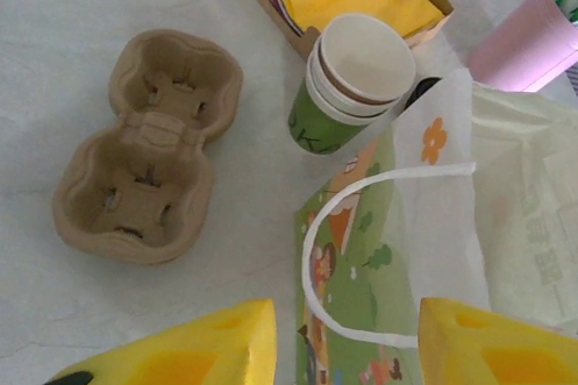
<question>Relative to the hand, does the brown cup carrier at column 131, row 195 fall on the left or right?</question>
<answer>Left, judging by the image.</answer>
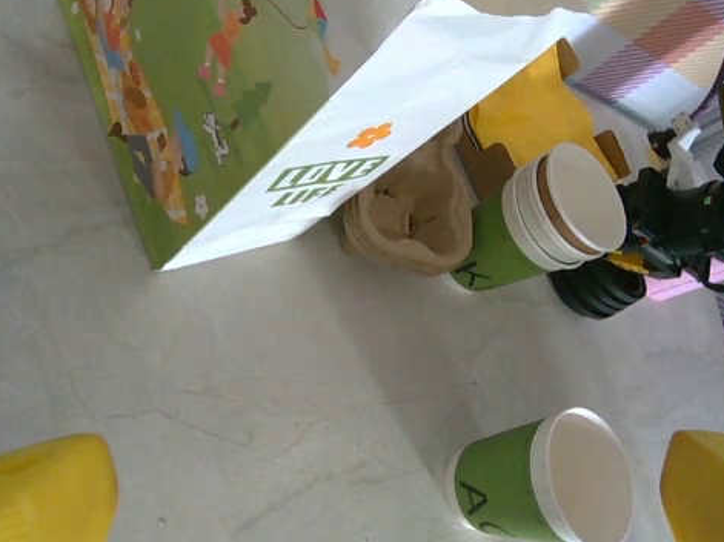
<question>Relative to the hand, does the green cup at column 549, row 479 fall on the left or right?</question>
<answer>Right, judging by the image.</answer>
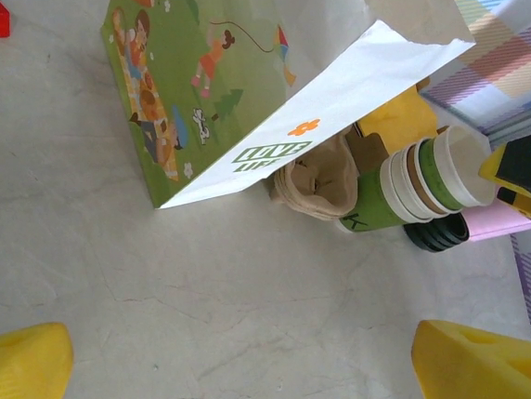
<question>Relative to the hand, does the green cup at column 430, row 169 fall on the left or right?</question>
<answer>Right, judging by the image.</answer>
